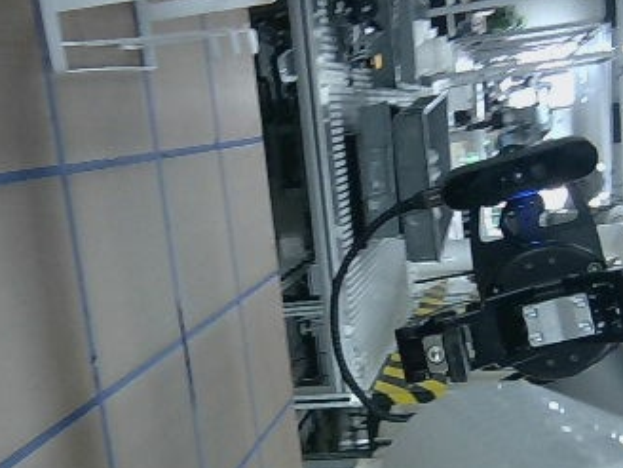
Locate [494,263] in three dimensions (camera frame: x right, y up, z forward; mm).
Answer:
(101, -16, 486)

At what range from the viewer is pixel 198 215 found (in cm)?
126.2

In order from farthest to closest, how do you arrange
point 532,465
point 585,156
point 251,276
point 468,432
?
point 251,276, point 585,156, point 468,432, point 532,465

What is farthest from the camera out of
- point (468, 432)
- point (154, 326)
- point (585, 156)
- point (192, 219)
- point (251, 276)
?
point (251, 276)

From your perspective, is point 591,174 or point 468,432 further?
point 591,174

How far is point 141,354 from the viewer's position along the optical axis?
103.7 centimetres

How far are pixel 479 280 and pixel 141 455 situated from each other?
25.20 inches

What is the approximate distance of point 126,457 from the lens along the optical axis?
0.971 m

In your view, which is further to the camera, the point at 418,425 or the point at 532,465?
the point at 418,425

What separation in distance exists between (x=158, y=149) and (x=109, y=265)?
0.223 meters

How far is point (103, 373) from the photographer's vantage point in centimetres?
94.3

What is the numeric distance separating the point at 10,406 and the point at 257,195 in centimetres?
83.0

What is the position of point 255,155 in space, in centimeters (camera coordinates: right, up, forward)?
(-9.8, 13.7, 156.1)

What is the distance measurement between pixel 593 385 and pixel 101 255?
1.885ft

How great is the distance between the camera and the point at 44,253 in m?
0.853

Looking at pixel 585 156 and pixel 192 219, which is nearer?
pixel 585 156

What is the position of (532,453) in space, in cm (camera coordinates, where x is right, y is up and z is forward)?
(3.7, -3.6, 14.2)

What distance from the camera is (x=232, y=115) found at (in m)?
1.450

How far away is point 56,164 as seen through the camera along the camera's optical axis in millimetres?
891

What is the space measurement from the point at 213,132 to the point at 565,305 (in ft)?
3.284

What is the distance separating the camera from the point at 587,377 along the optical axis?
579 millimetres

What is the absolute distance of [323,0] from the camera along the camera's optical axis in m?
2.186

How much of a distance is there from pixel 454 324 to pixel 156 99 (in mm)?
812
